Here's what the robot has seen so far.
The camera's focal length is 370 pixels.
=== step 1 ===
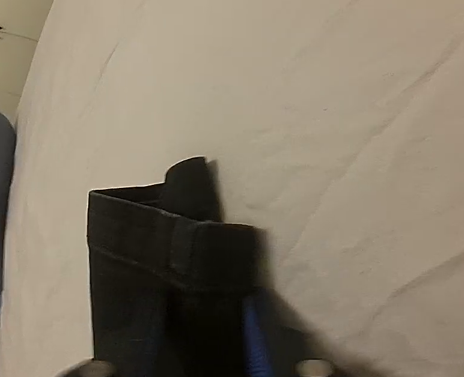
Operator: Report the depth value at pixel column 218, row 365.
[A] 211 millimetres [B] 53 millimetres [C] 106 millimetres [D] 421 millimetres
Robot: [C]
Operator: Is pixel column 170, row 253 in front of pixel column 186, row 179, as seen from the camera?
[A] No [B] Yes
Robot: [B]
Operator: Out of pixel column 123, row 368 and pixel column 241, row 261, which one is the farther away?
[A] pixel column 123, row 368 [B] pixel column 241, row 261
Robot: [B]
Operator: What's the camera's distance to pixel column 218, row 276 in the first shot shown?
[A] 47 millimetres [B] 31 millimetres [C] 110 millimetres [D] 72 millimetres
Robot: [C]
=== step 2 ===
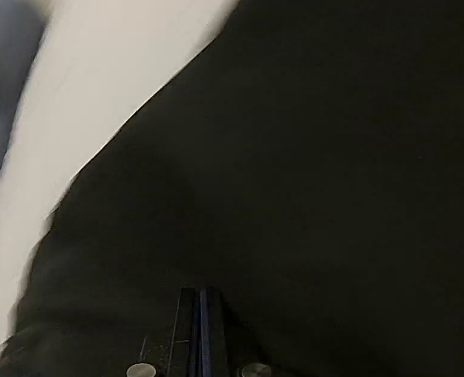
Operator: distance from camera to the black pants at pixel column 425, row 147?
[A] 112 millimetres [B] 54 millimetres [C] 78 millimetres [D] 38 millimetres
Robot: [A]
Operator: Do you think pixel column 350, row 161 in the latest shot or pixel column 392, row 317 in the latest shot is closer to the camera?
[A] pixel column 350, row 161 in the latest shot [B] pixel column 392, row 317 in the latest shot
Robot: [B]
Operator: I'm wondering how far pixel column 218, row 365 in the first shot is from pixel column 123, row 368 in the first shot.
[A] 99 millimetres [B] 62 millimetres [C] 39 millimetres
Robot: [C]
